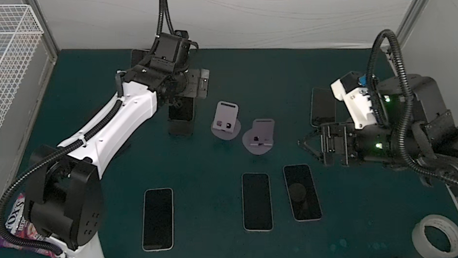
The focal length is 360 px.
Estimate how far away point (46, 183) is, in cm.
47.3
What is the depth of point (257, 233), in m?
0.850
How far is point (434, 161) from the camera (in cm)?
43.3
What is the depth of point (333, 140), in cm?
55.8
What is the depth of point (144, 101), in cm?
59.1
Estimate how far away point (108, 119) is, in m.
0.540
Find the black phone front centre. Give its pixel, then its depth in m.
(158, 236), 0.846 m
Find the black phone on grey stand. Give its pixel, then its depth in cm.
(256, 188), 93.5 cm
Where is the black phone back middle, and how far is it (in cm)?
(179, 111), 100.9 cm
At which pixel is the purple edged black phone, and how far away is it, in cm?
(302, 187), 95.0 cm
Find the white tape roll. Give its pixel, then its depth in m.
(419, 239), 0.813 m
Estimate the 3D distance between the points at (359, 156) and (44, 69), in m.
1.055
